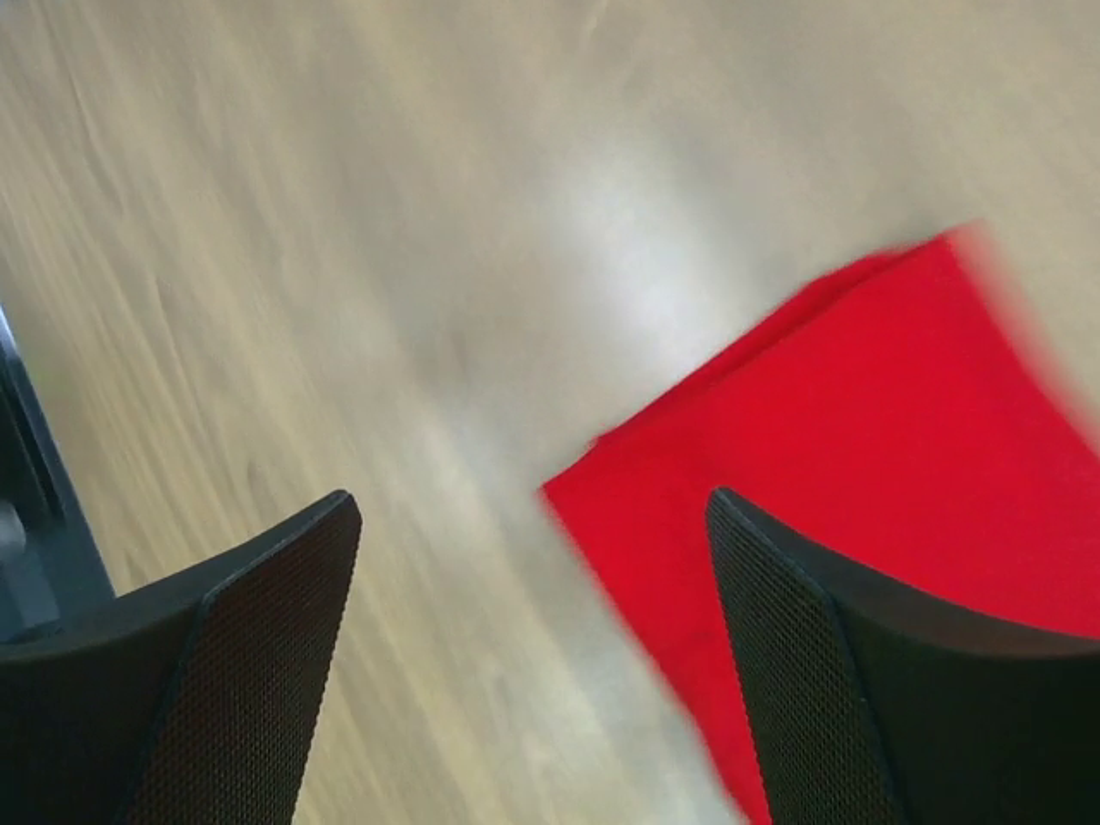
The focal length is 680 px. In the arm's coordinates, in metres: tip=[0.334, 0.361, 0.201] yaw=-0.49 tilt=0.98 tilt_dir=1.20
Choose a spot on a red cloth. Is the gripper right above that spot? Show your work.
Red cloth: at (880, 416)
Where the gripper would land: (604, 493)
Offset right in the picture ≈ 0.117 m
Offset up in the picture ≈ 0.032 m
Picture right, in the arm's axes = (cos(yaw), sin(yaw)) = (cos(-0.49), sin(-0.49)) = (0.882, -0.471)
Picture up, in the arm's axes = (-sin(yaw), cos(yaw)) = (0.471, 0.882)
Move = offset right * picture right + offset up * picture up = 0.117 * (0.882, -0.471) + 0.032 * (0.471, 0.882) = (0.118, -0.027) m
Target = tip + move = (0.334, 0.361) + (0.118, -0.027) = (0.452, 0.334) m
Distance to move = sqrt(0.118^2 + (-0.027)^2) = 0.121 m
Lined up (within 0.02 m)? 0.121 >= 0.02, so no
